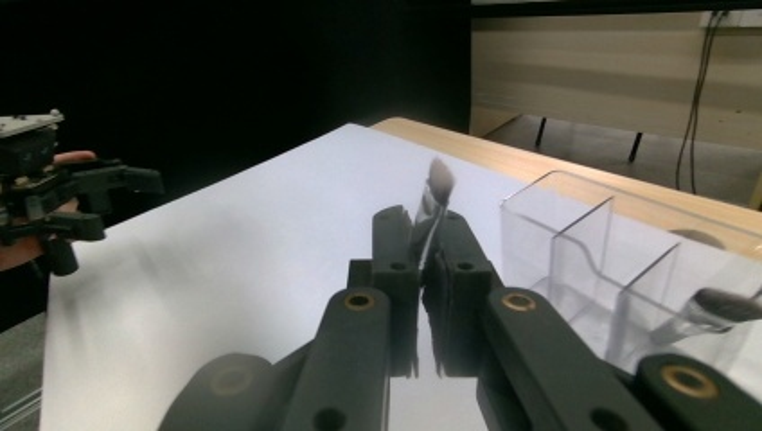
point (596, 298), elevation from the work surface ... 6.9 centimetres.
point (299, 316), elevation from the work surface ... 0.0 centimetres.
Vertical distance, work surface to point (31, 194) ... 13.5 centimetres.
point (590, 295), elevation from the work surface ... 6.9 centimetres.
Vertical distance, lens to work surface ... 24.7 centimetres.
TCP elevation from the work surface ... 17.7 centimetres.
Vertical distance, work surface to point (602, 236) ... 6.8 centimetres.
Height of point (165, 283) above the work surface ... 0.0 centimetres.
